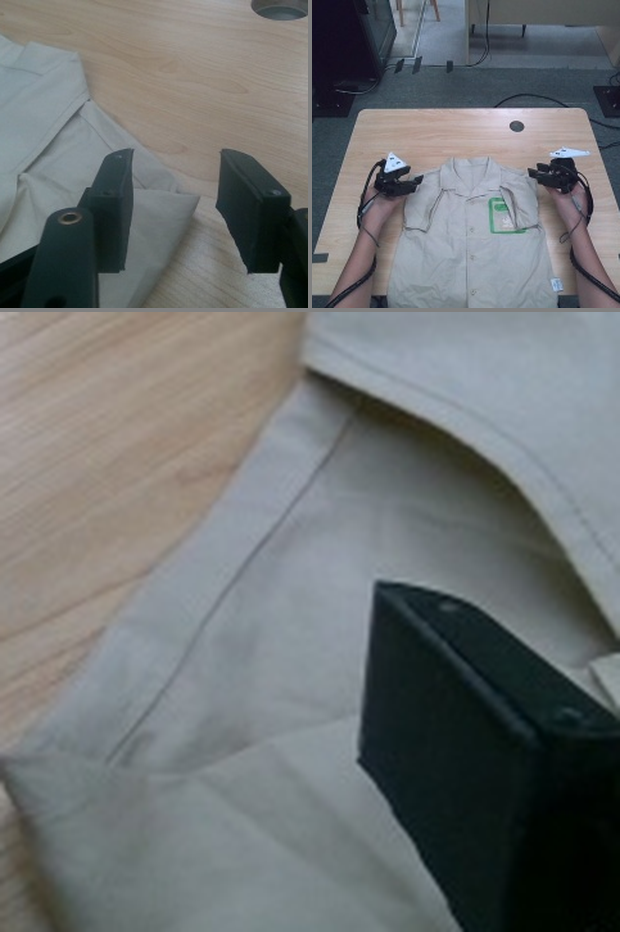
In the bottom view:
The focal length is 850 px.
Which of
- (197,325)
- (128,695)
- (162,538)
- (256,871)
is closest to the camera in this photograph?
(256,871)

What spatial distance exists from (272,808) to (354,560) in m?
0.06

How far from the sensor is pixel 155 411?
6.81 inches

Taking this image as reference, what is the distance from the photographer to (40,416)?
16.7 cm

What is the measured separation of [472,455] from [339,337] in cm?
3.3

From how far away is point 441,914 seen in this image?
4.06 inches

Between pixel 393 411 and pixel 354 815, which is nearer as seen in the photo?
pixel 354 815

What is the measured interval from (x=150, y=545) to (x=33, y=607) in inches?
0.99

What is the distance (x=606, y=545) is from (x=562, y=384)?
29 mm

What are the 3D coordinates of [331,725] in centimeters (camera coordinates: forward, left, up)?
(12.0, -0.2, -1.4)

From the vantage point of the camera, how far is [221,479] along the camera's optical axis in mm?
166

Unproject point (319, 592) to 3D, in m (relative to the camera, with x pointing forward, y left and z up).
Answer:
(0.151, -0.001, 0.005)

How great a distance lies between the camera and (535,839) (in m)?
0.08

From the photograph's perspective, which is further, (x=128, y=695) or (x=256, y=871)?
(x=128, y=695)

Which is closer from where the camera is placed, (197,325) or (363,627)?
(363,627)

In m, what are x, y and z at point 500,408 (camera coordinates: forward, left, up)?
(0.149, -0.030, 0.035)

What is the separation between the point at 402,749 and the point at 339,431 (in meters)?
0.09

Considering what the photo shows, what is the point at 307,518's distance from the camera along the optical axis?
159 mm

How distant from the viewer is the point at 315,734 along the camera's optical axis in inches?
4.65

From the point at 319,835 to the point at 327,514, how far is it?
0.07 metres

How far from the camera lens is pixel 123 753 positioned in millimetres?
117

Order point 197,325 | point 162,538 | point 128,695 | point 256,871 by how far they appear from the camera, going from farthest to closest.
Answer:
point 197,325 > point 162,538 > point 128,695 > point 256,871

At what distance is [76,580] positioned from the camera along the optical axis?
0.483ft
